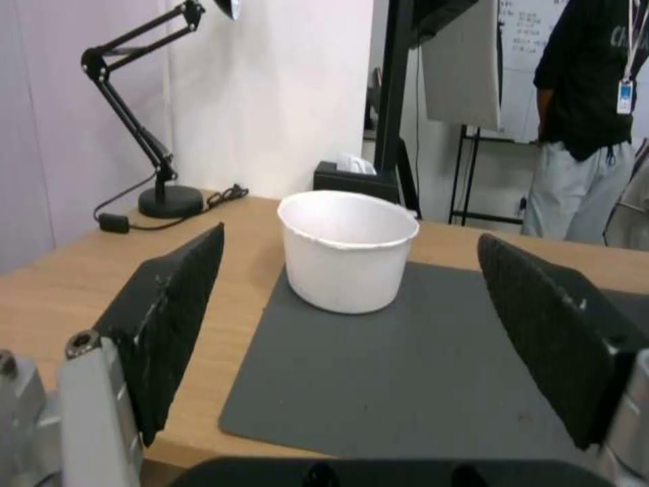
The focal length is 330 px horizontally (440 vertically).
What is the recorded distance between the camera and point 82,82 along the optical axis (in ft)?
2.899

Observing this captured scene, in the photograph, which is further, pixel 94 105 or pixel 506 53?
pixel 506 53

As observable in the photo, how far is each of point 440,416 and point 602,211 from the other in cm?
195.5

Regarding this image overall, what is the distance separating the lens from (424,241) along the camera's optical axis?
0.752 metres

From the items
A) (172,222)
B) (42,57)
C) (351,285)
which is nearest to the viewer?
(351,285)

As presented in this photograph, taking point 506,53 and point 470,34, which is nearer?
point 470,34

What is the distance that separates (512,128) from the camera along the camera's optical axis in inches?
103.28

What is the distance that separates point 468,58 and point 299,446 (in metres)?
1.787

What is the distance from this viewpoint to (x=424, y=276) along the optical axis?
60.6 cm

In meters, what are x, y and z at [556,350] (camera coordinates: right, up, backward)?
(0.064, -0.022, -0.089)

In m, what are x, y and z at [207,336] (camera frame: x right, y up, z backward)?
(-0.155, -0.093, -0.433)

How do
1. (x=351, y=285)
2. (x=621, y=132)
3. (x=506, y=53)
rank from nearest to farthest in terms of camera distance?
(x=351, y=285)
(x=621, y=132)
(x=506, y=53)

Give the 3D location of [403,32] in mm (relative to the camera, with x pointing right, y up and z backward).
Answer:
(218, 436, -907)

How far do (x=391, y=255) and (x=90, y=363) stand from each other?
413mm

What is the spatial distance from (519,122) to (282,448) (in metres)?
2.921

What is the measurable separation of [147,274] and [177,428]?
0.283 meters

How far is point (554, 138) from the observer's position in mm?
1660

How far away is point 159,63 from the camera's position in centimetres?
85.8

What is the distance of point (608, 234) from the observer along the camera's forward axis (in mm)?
2030

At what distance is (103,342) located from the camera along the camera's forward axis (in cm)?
7.4

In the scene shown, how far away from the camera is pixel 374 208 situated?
0.622 meters

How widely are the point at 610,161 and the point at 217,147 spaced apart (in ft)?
6.164

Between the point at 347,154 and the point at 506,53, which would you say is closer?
the point at 347,154
